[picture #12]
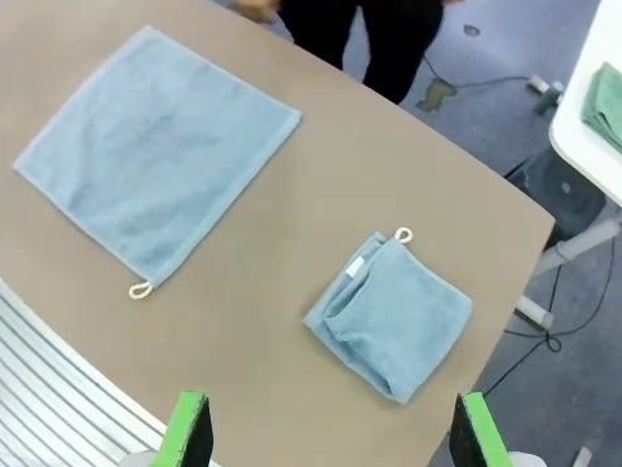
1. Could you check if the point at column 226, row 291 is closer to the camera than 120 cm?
yes
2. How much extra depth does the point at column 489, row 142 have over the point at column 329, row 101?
105.8 cm
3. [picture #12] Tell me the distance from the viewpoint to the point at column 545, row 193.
126.3 cm
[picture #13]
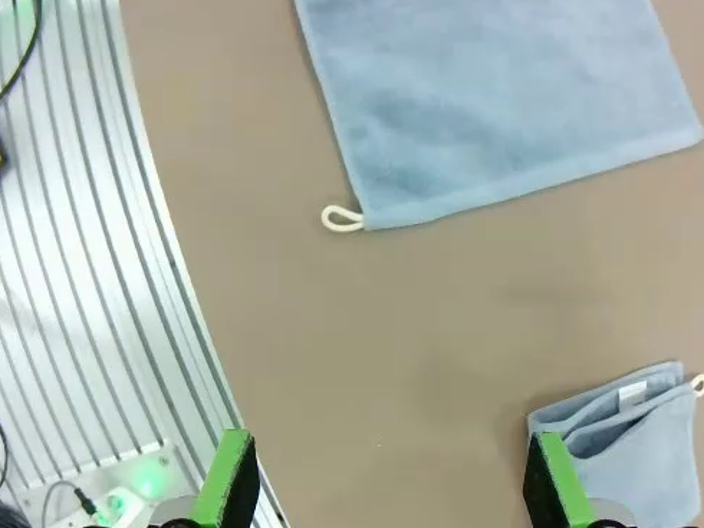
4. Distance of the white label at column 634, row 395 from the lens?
41.1 cm
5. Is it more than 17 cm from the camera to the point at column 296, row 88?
yes
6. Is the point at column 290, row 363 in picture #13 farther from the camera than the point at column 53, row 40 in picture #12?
no
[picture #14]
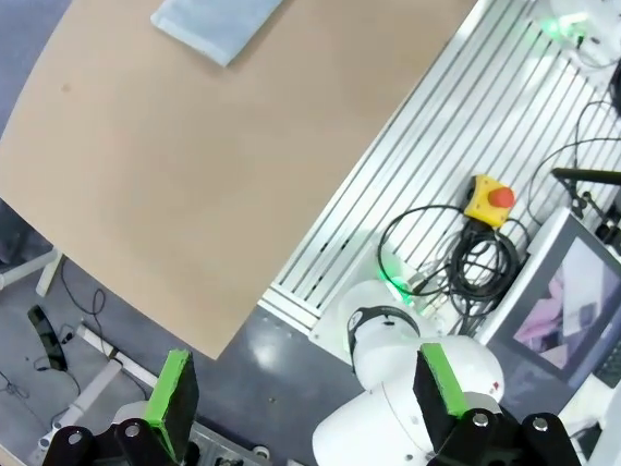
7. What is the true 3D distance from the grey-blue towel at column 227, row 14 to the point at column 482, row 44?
48.8 cm
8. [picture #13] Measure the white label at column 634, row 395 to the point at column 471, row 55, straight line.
33.2 cm
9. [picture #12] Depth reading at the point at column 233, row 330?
60.8 cm
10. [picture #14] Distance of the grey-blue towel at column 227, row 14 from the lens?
55.1 cm
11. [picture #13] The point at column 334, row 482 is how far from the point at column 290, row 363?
10.7 cm
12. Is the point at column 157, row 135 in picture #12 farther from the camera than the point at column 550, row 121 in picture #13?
yes
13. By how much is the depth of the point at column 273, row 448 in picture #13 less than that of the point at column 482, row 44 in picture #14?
28.1 cm
